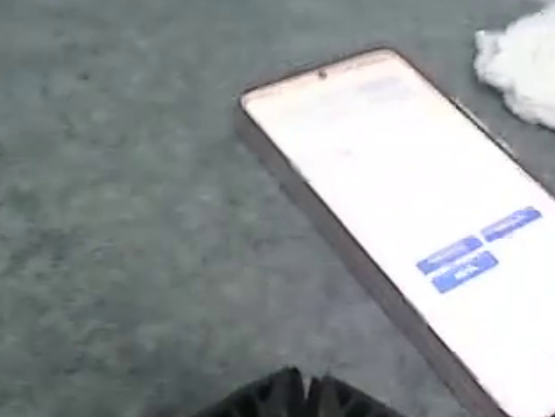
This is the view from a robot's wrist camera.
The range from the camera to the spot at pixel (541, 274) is 23.7 centimeters.
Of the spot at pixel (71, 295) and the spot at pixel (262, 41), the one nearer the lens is the spot at pixel (71, 295).
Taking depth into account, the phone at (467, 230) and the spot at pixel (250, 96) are 8.9 centimeters apart.
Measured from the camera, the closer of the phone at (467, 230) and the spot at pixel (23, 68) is the phone at (467, 230).
